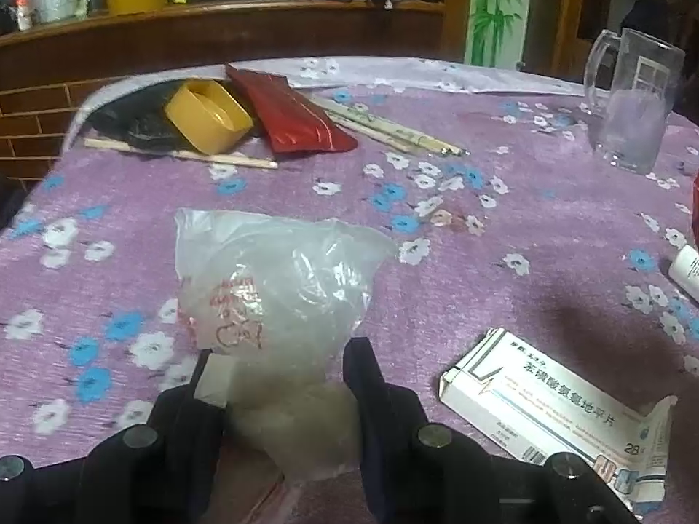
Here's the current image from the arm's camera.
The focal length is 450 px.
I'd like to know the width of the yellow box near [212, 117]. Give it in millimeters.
About 71 mm across.
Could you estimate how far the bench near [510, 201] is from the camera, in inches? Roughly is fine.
About 13 in.
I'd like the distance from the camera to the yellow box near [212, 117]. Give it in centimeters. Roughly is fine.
I'd say 36 cm.
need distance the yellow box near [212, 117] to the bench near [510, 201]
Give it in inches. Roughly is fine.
About 10 in, straight-line.
